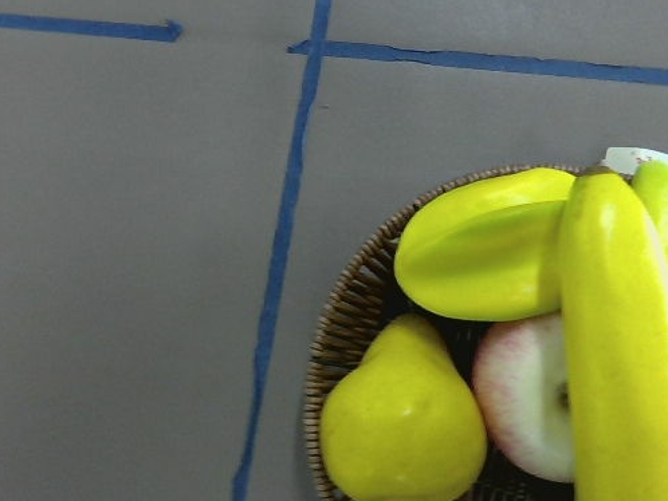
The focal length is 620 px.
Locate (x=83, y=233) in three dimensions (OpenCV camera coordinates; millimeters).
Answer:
(-151, -10, 374)

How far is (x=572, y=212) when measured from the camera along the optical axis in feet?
0.809

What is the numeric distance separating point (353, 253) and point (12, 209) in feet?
0.698

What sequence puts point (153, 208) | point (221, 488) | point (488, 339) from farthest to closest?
point (153, 208) → point (221, 488) → point (488, 339)

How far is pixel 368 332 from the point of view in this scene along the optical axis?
32.8 centimetres

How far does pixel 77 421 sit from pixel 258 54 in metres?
0.243

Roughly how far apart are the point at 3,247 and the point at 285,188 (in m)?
0.177

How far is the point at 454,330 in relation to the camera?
1.010 ft

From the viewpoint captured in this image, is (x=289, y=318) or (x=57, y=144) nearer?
(x=289, y=318)

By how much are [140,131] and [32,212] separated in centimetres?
8.2

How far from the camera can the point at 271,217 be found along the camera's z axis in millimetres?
364

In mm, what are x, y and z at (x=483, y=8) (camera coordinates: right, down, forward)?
(90, -146, 369)

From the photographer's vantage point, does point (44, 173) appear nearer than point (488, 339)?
No

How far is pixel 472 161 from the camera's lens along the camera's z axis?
357 mm

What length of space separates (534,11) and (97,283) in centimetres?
30.7

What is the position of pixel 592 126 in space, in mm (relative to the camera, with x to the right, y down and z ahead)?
(147, -71, 353)

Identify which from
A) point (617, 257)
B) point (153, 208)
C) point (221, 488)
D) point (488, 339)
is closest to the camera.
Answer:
point (617, 257)

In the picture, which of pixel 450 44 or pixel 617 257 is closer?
pixel 617 257

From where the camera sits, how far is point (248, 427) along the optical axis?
0.349 meters

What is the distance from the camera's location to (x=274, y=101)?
0.374 meters

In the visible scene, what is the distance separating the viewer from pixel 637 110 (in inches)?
13.85

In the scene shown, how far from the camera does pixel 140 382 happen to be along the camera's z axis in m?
0.359

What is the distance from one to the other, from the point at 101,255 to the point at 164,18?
0.509 feet
